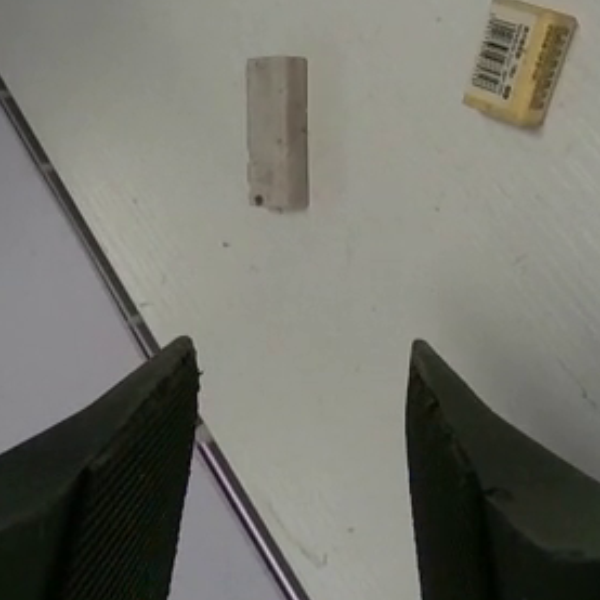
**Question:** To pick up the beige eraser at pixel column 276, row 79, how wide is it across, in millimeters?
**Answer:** approx. 22 millimeters

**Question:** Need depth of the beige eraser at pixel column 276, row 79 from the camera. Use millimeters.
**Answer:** approx. 301 millimeters

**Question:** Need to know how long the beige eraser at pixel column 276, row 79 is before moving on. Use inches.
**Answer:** approx. 2.1 inches

